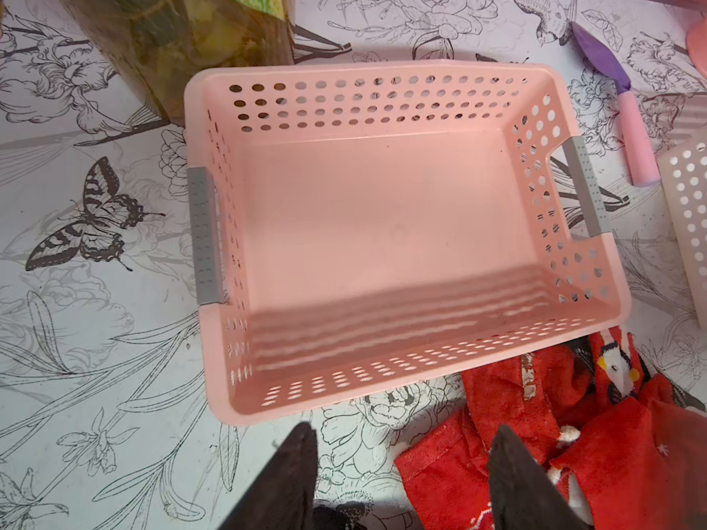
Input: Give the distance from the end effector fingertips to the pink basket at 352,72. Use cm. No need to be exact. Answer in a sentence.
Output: The distance from the fingertips to the pink basket at 352,72 is 24 cm.
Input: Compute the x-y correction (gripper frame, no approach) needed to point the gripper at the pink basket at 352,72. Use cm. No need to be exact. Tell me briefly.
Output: The gripper should go 4 cm left and 7 cm up.
